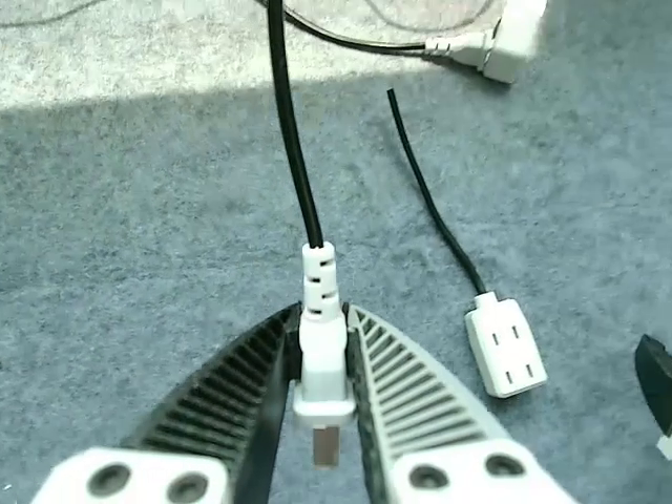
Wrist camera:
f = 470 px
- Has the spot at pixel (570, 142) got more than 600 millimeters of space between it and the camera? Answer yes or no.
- no
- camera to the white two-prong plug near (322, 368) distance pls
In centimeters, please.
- 11.6 centimeters
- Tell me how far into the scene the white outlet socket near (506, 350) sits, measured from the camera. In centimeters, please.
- 26.2 centimeters
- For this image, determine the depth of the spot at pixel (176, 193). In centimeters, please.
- 28.1 centimeters
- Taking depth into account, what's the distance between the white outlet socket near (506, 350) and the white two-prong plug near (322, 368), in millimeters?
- 177 millimeters
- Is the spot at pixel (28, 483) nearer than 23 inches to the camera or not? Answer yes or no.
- yes
